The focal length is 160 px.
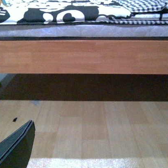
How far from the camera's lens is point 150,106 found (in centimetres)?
98.4

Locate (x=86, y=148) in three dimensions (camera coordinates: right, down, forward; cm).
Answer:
(1.0, 29.4, 73.5)

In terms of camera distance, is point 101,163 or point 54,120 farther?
point 54,120

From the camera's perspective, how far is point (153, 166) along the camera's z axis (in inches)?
24.85

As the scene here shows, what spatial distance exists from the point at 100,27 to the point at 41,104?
0.578m

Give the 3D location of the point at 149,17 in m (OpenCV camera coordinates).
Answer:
(0.302, -0.307, 0.753)

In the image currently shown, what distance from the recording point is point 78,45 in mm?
759

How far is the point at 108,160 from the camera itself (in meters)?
0.671

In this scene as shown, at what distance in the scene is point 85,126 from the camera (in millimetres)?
857

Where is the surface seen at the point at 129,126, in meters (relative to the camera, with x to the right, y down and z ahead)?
(0.239, 0.223, 0.853)

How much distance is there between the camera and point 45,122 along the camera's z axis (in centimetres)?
89.1

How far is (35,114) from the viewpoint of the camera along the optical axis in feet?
3.090

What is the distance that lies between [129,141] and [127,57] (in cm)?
40.1

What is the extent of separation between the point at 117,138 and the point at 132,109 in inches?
10.17

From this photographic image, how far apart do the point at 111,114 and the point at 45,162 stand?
44.5 cm

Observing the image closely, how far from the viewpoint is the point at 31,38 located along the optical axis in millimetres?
785

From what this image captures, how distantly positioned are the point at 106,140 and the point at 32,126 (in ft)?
2.400

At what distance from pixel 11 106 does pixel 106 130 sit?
1.961ft

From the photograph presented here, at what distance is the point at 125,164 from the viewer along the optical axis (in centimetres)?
64.6
